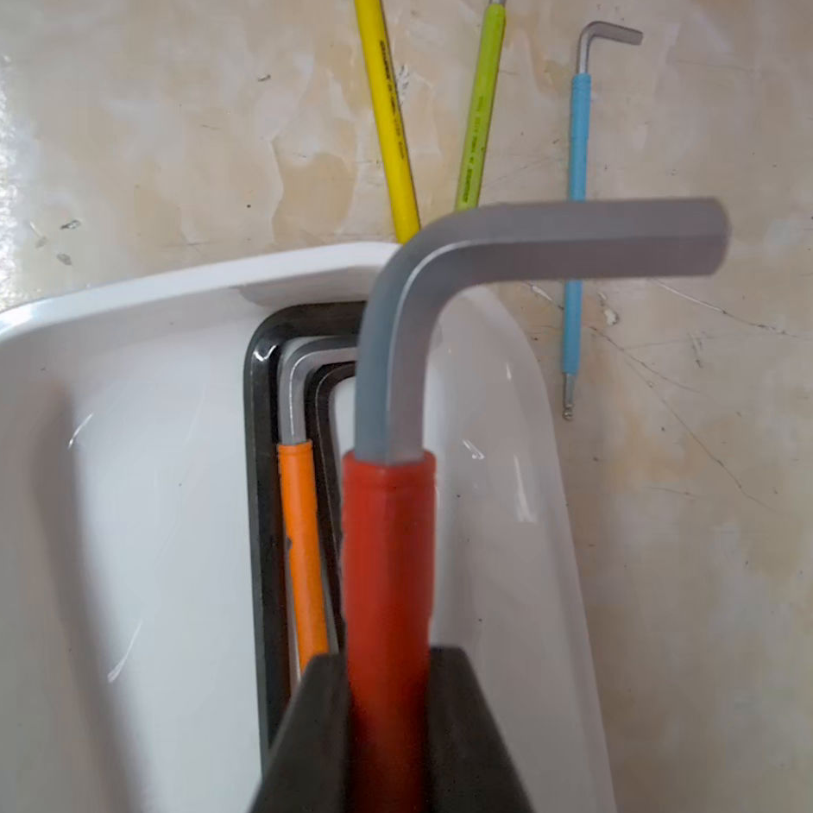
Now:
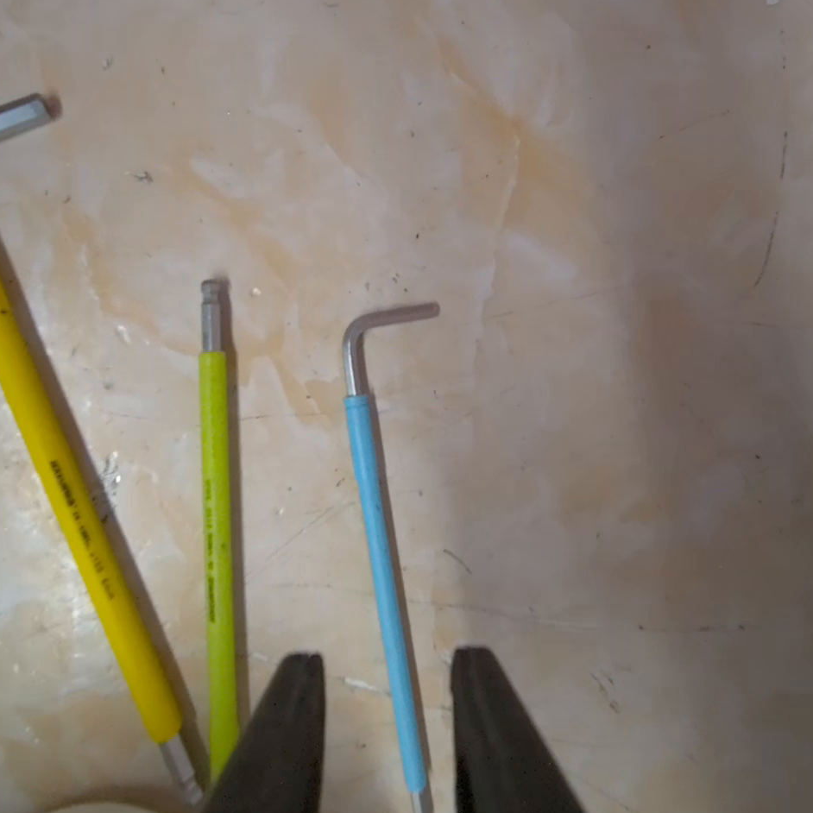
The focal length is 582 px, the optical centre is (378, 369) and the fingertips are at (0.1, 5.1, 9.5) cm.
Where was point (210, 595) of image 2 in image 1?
[466, 182]
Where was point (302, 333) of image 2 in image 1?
[550, 23]
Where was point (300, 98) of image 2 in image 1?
out of view
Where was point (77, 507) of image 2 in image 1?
[389, 81]
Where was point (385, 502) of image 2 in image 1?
[585, 161]
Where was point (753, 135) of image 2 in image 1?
out of view
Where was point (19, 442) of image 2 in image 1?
[349, 24]
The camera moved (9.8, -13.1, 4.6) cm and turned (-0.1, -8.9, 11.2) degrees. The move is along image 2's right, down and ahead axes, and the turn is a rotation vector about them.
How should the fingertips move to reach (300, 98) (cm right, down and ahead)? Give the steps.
Match in image 1: out of view, so can't triangulate
Depth by eye ≈ 17.1 cm
Right of the camera ≈ -2.3 cm
Down from the camera ≈ -7.4 cm
From the fingertips = (right, down, depth) − fingertips = (-2.3, -7.4, 17.1) − (0.1, 5.1, 9.5) = (-2.4, -12.5, 7.6) cm
Would closing now pinch that exact spot? no
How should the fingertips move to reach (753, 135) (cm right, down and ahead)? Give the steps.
Match in image 1: out of view, so can't triangulate
Depth by eye ≈ 18.5 cm
Right of the camera ≈ 11.9 cm
Down from the camera ≈ -7.0 cm
From the fingertips = (right, down, depth) − fingertips = (11.9, -7.0, 18.5) − (0.1, 5.1, 9.5) = (11.8, -12.1, 9.0) cm
Would closing now pinch that exact spot? no
